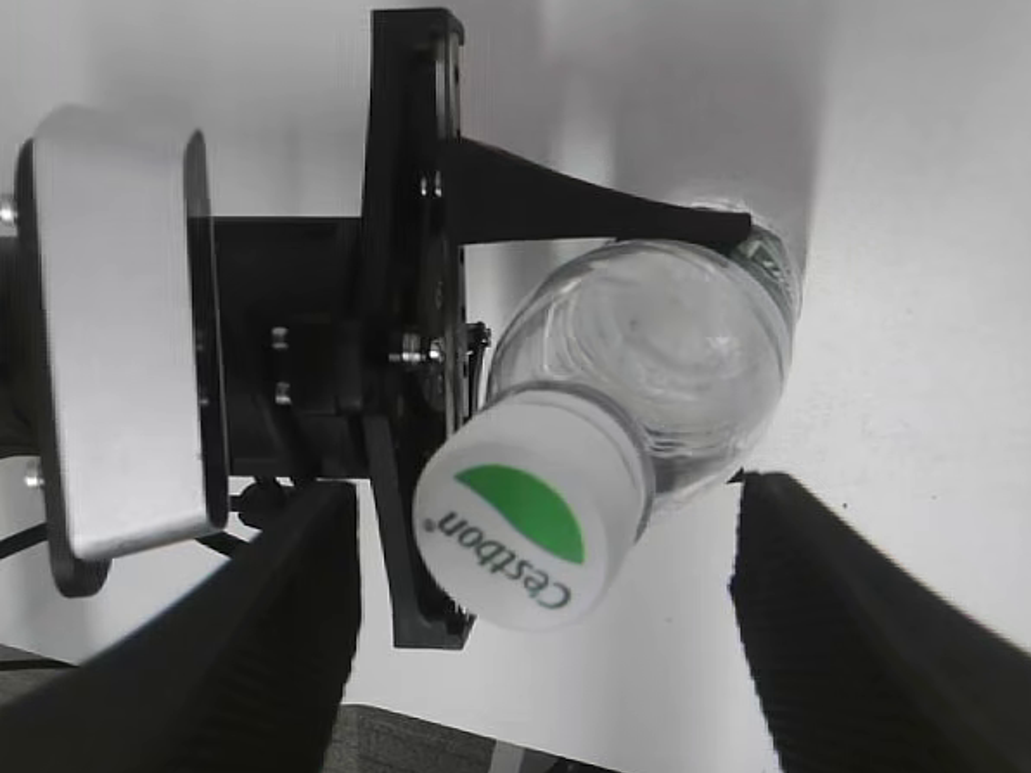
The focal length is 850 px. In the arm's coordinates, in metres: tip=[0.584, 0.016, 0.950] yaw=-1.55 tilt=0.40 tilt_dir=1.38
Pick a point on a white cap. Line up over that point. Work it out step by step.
White cap: pixel (531, 500)
Spot straight below the gripper: (549, 539)
Offset right in the picture: about -0.002 m
Offset up in the picture: about 0.007 m
Picture right, in the arm's axes = (cos(yaw), sin(yaw)) = (cos(-1.55), sin(-1.55)) = (0.021, -1.000)
Picture up, in the arm's axes = (-sin(yaw), cos(yaw)) = (1.000, 0.021)
Move = offset right * picture right + offset up * picture up = -0.002 * (0.021, -1.000) + 0.007 * (1.000, 0.021) = (0.007, 0.002) m
Target = tip + move = (0.584, 0.016) + (0.007, 0.002) = (0.591, 0.018) m
Distance to move = sqrt(0.007^2 + 0.002^2) = 0.007 m
Lined up before moving (within 0.02 m)? 0.007 < 0.02, so yes
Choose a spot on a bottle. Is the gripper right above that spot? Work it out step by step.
Bottle: pixel (640, 367)
Spot straight below the gripper: (549, 539)
Offset right in the picture: about -0.001 m
Offset up in the picture: about 0.009 m
Picture right, in the arm's axes = (cos(yaw), sin(yaw)) = (cos(-1.55), sin(-1.55)) = (0.021, -1.000)
Picture up, in the arm's axes = (-sin(yaw), cos(yaw)) = (1.000, 0.021)
Move = offset right * picture right + offset up * picture up = -0.001 * (0.021, -1.000) + 0.009 * (1.000, 0.021) = (0.009, 0.001) m
Target = tip + move = (0.584, 0.016) + (0.009, 0.001) = (0.593, 0.017) m
Distance to move = sqrt(0.009^2 + 0.001^2) = 0.009 m
Lined up (within 0.02 m)? 0.009 < 0.02, so yes
